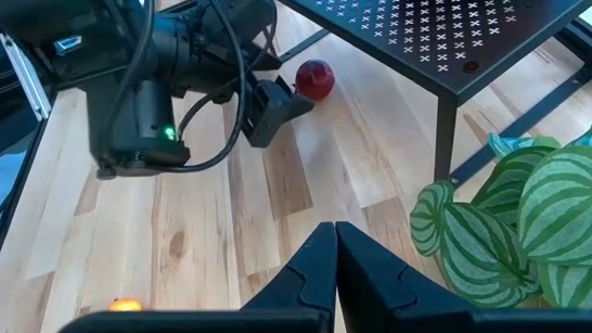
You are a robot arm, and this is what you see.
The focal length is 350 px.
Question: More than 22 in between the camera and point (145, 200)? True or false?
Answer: false

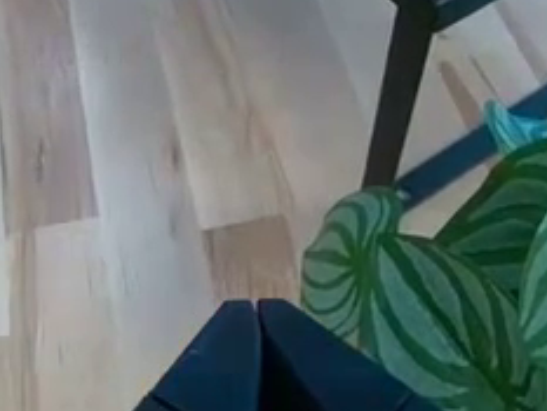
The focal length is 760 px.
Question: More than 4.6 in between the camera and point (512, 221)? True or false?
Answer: true

